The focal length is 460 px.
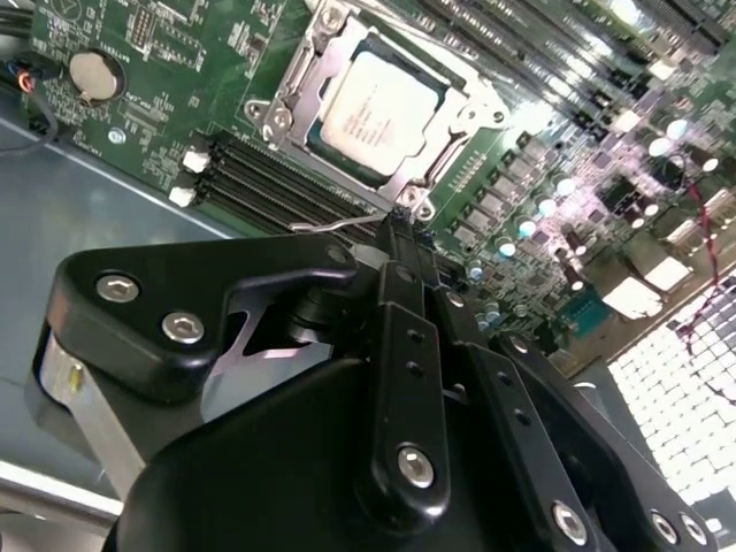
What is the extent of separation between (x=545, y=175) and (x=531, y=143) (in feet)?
0.071

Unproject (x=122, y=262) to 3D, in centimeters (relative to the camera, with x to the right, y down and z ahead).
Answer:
(-4.2, -0.2, 7.8)

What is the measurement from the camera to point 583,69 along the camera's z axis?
0.186 metres

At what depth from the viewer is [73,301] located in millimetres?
67

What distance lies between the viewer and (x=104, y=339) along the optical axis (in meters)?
0.067

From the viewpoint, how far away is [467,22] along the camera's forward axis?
18.0 centimetres

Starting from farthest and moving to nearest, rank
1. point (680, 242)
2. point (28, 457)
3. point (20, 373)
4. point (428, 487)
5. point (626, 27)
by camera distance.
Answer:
1. point (680, 242)
2. point (626, 27)
3. point (20, 373)
4. point (28, 457)
5. point (428, 487)

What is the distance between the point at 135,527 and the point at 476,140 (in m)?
0.197

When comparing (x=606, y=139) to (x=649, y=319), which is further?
(x=649, y=319)

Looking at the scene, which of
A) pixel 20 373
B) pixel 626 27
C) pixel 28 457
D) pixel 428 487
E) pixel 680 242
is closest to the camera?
pixel 428 487

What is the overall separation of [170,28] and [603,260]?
0.755 feet

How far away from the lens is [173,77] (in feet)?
0.658

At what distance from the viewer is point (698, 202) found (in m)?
0.206

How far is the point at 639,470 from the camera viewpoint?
0.086 m

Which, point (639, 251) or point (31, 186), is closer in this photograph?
point (31, 186)

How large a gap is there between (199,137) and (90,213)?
0.192 ft

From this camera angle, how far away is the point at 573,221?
22.8cm

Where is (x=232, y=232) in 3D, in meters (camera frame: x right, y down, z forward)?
(-0.070, -0.021, 0.240)

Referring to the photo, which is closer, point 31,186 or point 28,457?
point 28,457

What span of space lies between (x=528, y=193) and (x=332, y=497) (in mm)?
194

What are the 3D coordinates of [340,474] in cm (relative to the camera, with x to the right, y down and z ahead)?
(-0.4, 2.8, 6.4)

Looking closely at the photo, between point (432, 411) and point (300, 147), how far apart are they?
0.162 metres

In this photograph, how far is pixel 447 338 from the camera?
10.6 centimetres
